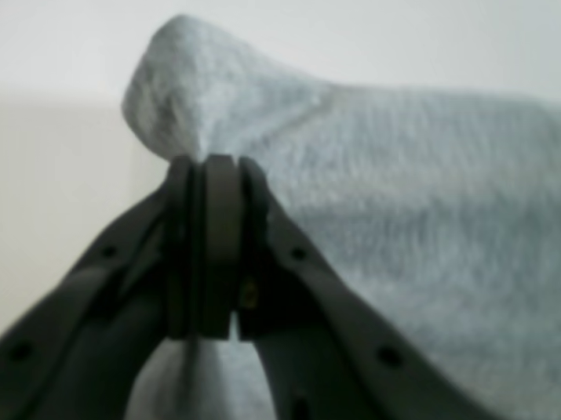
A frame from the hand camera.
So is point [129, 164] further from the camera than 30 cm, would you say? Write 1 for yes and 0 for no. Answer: 0
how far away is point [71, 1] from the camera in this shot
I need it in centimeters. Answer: The camera is 23.0 cm from point [71, 1].
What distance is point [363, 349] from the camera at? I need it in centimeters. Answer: I'd say 6.6 cm.
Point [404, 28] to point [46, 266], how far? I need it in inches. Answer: Best guess: 8.1 in.
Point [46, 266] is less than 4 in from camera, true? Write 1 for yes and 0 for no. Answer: 0
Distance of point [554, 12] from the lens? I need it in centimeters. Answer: 23.3 cm.
